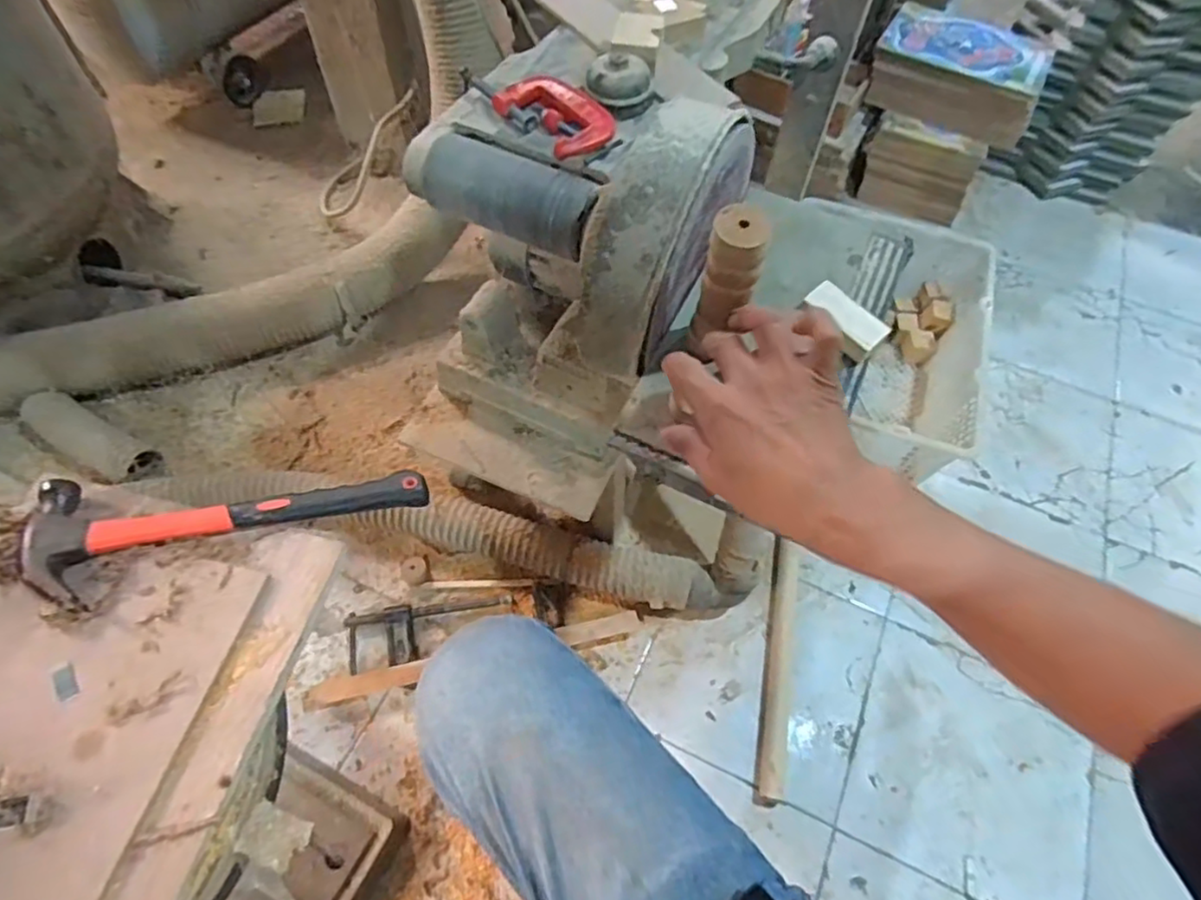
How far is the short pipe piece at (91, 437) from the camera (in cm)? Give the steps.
Endpoints: (24, 399), (151, 476)
Real size: about 22.9 cm
Apparent size = sqrt((151 - 24)^2 + (476 - 399)^2) = 149 px
Focal length: about 650 px
Distance = focal length * real size / apparent size = 650 * 22.9 / 149 = 99.9 cm
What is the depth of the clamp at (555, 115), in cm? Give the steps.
Endpoints: (466, 70), (582, 157)
Real size: about 13.5 cm
Apparent size = sqrt((582 - 466)^2 + (157 - 70)^2) = 145 px
Distance = focal length * real size / apparent size = 650 * 13.5 / 145 = 60.5 cm
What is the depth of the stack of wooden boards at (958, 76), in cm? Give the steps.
Endpoints: (876, 46), (1037, 102)
Real size: about 34.6 cm
Apparent size = sqrt((1037 - 876)^2 + (102 - 46)^2) = 170 px
Distance = focal length * real size / apparent size = 650 * 34.6 / 170 = 132.3 cm
